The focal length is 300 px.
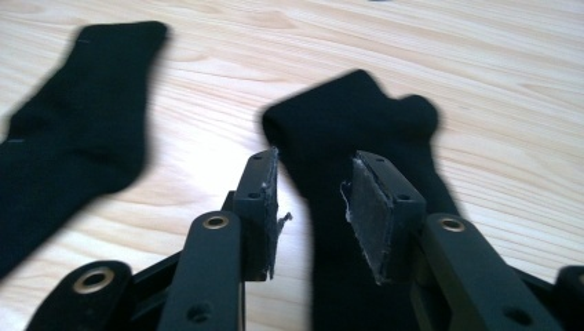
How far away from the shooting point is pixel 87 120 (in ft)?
0.605

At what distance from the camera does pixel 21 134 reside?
17.8cm

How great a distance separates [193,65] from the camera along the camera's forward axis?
0.716 feet

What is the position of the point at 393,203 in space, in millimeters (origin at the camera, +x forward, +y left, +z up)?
(67, -23, -9)

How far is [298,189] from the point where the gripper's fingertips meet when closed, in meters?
0.047

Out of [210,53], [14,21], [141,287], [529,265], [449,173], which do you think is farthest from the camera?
[14,21]

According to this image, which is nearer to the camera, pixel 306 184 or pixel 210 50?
pixel 306 184

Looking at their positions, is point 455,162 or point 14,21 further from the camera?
point 14,21

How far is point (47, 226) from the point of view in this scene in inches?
5.84

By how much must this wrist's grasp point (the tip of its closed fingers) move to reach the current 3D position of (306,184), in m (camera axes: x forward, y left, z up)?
(0.043, 0.001, -0.003)

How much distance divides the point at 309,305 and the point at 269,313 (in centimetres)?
1.7

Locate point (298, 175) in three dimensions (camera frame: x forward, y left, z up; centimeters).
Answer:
(15.8, -0.4, -0.6)

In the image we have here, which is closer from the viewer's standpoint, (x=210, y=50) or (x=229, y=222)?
(x=229, y=222)

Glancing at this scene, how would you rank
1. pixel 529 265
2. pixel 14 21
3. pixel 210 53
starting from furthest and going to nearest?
pixel 14 21
pixel 210 53
pixel 529 265

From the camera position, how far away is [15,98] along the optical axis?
0.201m

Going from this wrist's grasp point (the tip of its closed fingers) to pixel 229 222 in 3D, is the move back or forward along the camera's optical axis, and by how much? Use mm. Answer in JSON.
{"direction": "back", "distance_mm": 46}

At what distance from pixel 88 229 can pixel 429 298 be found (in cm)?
15.7

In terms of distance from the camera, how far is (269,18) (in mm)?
251

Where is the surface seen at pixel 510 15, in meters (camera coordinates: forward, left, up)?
(0.253, -0.187, 0.127)

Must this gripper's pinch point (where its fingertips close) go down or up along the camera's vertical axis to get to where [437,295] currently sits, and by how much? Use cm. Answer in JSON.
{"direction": "down", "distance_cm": 2.0}

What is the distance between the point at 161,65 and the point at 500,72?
246 mm

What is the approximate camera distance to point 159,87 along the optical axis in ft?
0.675

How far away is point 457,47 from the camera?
0.230 metres

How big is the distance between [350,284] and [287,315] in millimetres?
30

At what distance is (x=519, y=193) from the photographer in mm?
159

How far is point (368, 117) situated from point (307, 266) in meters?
0.084

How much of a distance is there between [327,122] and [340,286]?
0.081 metres
